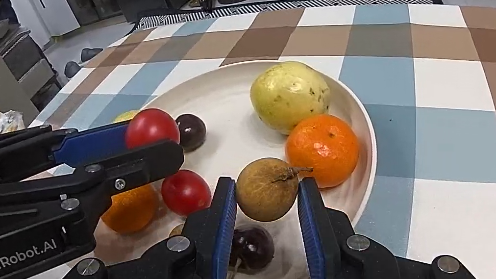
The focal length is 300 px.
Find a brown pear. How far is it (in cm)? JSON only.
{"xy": [266, 189], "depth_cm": 11.0}
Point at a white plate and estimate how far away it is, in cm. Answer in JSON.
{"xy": [364, 147], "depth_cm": 17.9}
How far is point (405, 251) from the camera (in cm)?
14.5
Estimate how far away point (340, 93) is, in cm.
21.6
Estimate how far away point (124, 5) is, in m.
2.62
